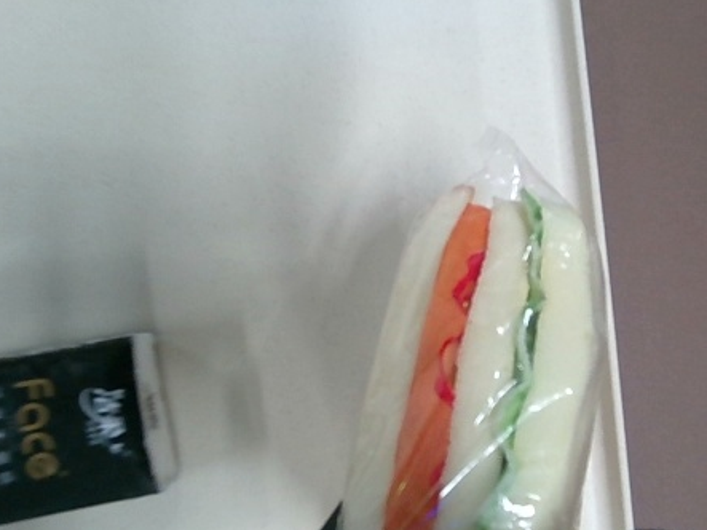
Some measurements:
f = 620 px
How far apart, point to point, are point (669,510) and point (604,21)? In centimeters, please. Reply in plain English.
The vector from point (669,510) to point (604,21) has a length of 20.0 cm.

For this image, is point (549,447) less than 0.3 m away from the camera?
yes

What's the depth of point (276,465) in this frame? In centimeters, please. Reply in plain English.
Point (276,465) lies at roughly 23.0 cm from the camera.

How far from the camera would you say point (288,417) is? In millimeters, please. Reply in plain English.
The distance from the camera to point (288,417) is 231 mm.

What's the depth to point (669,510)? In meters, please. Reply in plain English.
Measured from the camera, point (669,510) is 0.234 m away.

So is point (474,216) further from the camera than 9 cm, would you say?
yes

